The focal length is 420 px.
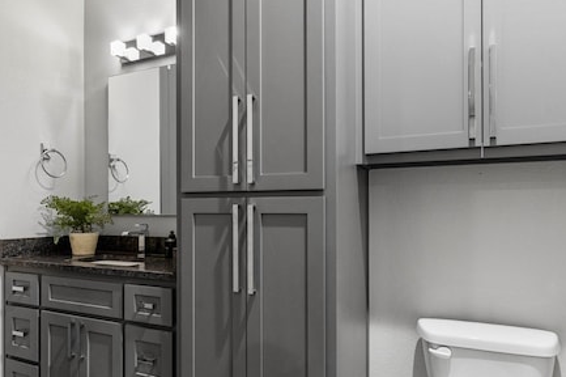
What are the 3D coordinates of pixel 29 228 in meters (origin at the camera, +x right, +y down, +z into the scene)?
(-1.50, 0.24, 2.36)

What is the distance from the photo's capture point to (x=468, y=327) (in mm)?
1665

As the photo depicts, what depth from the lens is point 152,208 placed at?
250cm

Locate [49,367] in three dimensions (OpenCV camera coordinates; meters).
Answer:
(-1.18, 0.90, 1.99)

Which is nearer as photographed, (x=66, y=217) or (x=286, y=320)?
(x=286, y=320)

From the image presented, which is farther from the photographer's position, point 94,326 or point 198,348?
point 94,326

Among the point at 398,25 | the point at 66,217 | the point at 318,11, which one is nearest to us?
the point at 318,11

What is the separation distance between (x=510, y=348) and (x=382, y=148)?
0.85 m

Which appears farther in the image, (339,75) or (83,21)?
(83,21)

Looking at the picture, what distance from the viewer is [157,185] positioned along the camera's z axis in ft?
8.17

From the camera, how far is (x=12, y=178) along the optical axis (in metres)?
2.27

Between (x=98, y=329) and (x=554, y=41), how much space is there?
6.96 ft

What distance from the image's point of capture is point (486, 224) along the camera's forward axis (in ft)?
5.81

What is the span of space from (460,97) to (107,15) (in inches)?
89.7

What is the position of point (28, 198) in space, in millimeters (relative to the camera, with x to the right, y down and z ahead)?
(-1503, 58, 2356)

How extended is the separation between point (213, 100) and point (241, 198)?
387 mm

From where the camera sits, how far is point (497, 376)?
5.11 feet

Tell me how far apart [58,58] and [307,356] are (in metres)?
2.40

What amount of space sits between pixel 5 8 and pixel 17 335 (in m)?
1.81

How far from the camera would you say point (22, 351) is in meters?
2.08

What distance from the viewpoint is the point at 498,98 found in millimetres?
1540

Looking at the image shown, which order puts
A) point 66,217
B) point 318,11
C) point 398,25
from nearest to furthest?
point 318,11
point 398,25
point 66,217

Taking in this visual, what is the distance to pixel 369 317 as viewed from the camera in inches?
75.7
